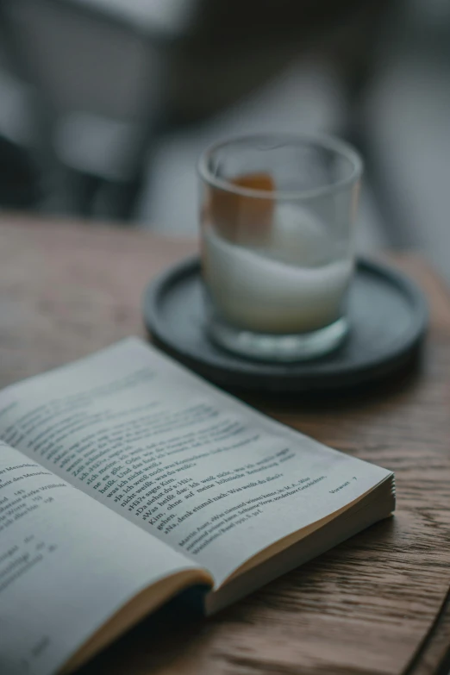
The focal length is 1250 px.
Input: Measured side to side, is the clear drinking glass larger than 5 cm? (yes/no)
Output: yes
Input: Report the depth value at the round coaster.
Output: 57.0 cm
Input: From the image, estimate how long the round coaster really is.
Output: 13.3 cm
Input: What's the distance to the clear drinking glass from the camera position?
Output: 57.0 cm
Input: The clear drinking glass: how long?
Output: 10.3 cm
